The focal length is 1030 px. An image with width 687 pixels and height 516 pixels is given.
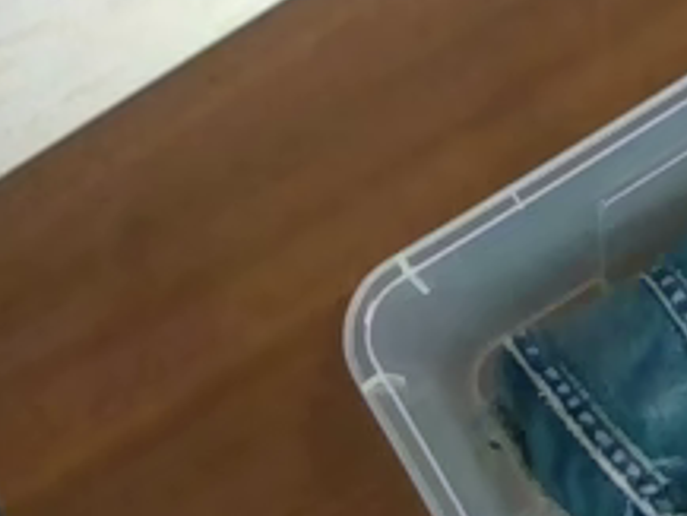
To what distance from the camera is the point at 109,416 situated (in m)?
0.51

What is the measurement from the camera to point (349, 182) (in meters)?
0.50

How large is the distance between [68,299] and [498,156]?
8.65 inches

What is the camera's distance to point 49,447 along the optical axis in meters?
0.52

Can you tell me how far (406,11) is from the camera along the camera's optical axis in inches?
20.13

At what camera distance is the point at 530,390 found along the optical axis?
1.187 ft

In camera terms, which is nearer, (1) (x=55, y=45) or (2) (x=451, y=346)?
(2) (x=451, y=346)

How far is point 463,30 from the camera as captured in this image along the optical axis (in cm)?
50.0

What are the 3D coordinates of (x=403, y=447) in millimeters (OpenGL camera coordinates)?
(20, -59, -328)

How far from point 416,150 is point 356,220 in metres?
0.04

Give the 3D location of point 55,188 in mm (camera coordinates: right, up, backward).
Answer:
(-141, 36, -545)

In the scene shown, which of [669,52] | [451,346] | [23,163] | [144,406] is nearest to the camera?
[451,346]

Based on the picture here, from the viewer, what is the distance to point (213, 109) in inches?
20.84

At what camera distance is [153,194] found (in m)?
0.53

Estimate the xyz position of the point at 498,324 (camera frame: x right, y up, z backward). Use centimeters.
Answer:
(6.5, -2.7, -42.1)

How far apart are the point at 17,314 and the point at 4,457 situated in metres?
0.07

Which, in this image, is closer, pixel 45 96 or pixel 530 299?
pixel 530 299

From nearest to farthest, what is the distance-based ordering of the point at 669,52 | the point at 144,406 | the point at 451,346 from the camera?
the point at 451,346
the point at 669,52
the point at 144,406

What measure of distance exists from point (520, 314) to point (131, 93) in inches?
9.42

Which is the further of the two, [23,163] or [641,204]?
[23,163]

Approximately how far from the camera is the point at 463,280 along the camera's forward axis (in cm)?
36.3

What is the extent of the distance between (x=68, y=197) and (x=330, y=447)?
0.611 feet

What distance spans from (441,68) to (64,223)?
0.20 m
